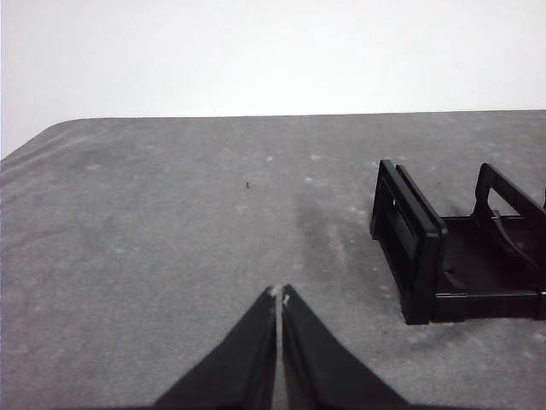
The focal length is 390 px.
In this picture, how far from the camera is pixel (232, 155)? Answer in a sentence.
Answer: The distance from the camera to pixel (232, 155) comes out to 56.2 cm.
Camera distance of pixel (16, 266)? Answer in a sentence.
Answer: The estimated depth of pixel (16, 266) from the camera is 34.4 cm.
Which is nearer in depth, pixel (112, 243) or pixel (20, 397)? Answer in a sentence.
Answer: Depth-wise, of pixel (112, 243) and pixel (20, 397), the nearer is pixel (20, 397).
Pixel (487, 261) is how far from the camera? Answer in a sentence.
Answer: From where the picture was taken, pixel (487, 261) is about 33.4 cm away.
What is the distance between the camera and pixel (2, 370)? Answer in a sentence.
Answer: Pixel (2, 370) has a depth from the camera of 25.0 cm.
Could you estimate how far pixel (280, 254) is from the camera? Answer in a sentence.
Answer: The scene depth at pixel (280, 254) is 35.5 cm.
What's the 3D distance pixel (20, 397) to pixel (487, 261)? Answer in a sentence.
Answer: The segment joining pixel (20, 397) and pixel (487, 261) has a length of 35.7 cm.
